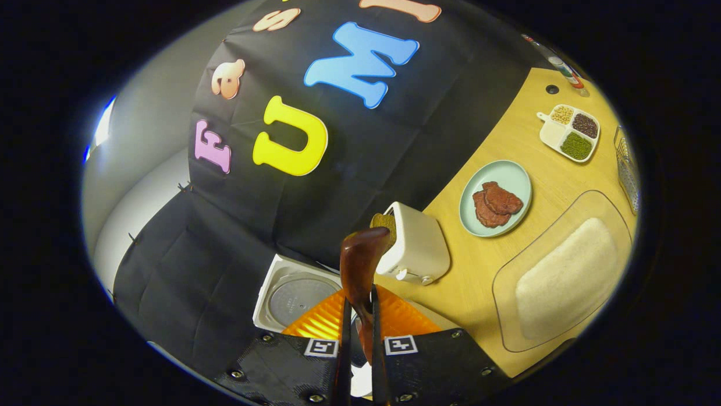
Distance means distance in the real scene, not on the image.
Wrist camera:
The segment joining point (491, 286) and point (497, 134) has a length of 51cm.
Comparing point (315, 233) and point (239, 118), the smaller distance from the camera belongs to point (239, 118).
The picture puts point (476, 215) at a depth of 41cm.
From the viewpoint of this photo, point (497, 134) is 45cm away.
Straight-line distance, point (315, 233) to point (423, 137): 68cm.
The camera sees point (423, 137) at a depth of 56cm.
